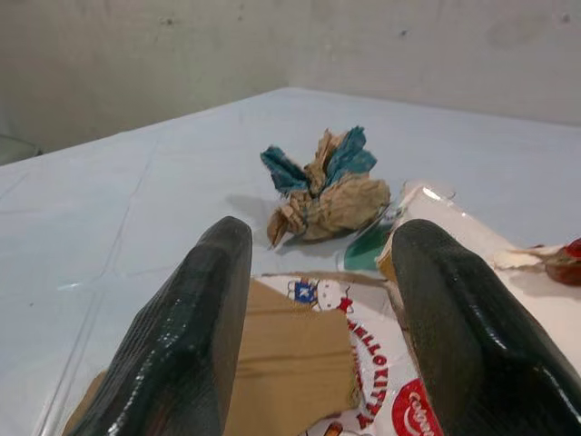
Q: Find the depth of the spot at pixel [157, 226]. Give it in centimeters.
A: 28.6 cm
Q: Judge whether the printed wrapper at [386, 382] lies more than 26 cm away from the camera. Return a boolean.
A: false
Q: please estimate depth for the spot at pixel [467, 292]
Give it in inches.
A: 2.6 in
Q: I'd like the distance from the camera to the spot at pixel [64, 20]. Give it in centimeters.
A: 101.1 cm
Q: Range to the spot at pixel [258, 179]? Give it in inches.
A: 14.3 in
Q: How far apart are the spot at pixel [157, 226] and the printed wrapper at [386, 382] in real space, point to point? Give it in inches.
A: 8.0 in
